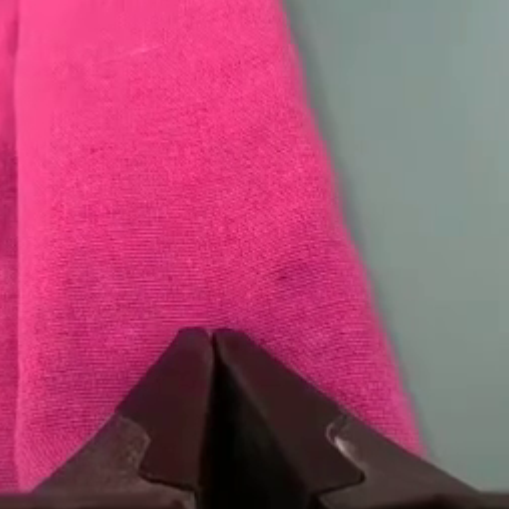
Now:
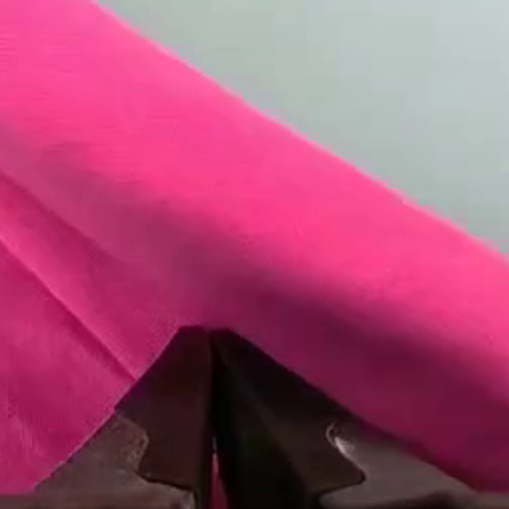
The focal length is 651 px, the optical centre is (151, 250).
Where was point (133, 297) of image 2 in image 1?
[12, 215]
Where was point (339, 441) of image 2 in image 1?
on the gripper
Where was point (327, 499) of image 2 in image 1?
on the gripper
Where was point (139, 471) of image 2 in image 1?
on the gripper
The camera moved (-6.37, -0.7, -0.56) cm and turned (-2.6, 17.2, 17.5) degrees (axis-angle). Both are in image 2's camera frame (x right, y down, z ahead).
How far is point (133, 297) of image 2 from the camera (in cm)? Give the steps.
In image 1: (12, 215)
Lens distortion: small
With the camera's turn undone = (12, 215) rotated by (2.6, -17.2, -17.5) degrees = (-221, 261)
Shift in x = -221 - 133 = -354 px
Pixels from centre = -221 - 151 = -372 px
Depth = (focal length * move right - pixels from centre * move ahead) / shift = (651 * (-6.37) - (-372) * (-0.56)) / (-354) = (-4146.87 - 208.32) / (-354) = -4355.19 / (-354) = 12.3 cm
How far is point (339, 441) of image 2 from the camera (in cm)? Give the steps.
In image 1: it moves with the camera, so can't triangulate
Estimated depth ≈ 6.8 cm
